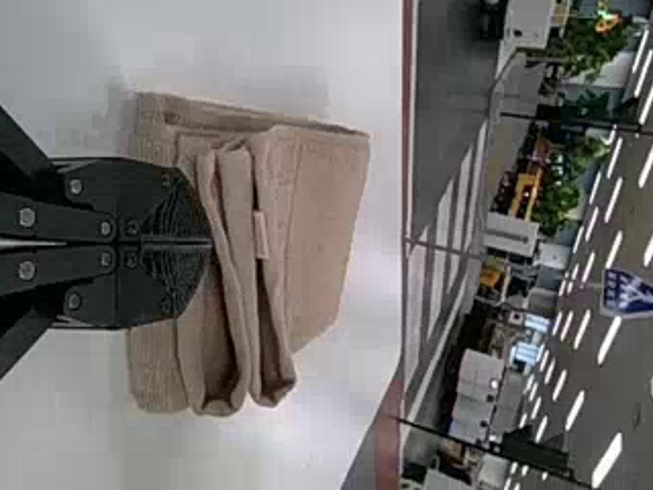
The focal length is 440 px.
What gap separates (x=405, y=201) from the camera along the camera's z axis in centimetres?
359.8

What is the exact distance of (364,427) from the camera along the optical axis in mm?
755

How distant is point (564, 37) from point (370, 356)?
864.5 centimetres

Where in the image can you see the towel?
(319, 223)

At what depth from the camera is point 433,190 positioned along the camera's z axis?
4.362 meters

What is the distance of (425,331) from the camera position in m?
5.418

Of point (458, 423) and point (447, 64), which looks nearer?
point (447, 64)

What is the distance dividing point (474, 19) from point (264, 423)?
480.4 cm

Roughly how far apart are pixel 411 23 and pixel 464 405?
22.512ft

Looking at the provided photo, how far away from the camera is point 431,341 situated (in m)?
5.932

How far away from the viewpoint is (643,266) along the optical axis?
20.121 ft

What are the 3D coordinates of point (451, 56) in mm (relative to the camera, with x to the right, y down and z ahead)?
(1137, -1708, 3903)

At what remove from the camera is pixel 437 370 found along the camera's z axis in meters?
6.896

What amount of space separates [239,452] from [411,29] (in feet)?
9.742

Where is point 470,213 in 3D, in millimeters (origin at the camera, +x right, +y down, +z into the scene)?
(2180, -479, 6545)

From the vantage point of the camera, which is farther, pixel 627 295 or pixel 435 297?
pixel 435 297

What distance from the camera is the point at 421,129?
3606mm
